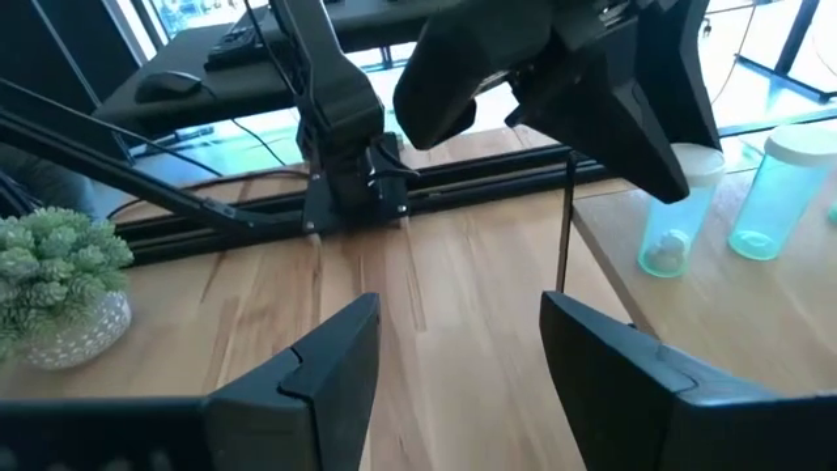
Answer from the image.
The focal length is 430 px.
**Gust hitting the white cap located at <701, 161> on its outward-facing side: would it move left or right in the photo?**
Left

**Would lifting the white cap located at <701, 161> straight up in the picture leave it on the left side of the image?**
No

